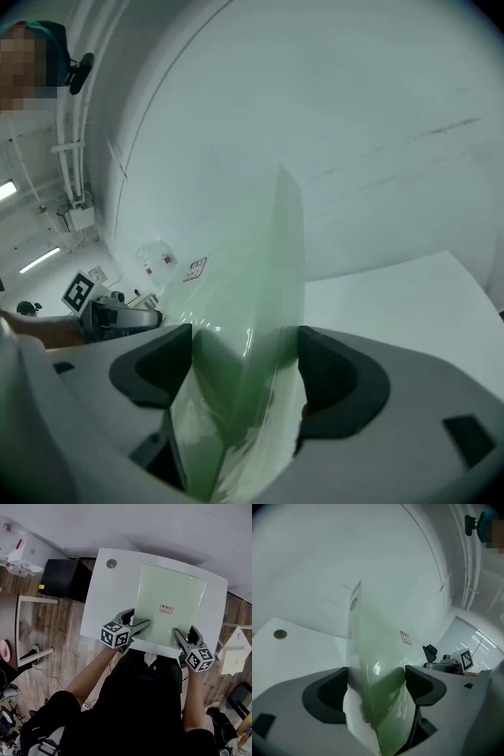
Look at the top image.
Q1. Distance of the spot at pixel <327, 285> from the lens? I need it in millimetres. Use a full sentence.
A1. In camera coordinates, the spot at pixel <327, 285> has a depth of 461 mm.

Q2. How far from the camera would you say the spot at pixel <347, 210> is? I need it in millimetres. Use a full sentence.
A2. The camera is separated from the spot at pixel <347, 210> by 531 mm.

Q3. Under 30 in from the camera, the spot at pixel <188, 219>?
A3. no

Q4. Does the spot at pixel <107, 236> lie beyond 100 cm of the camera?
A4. yes

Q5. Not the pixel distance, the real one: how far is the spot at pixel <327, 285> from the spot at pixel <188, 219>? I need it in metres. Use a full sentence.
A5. Between the spot at pixel <327, 285> and the spot at pixel <188, 219>, the distance is 0.950 m.

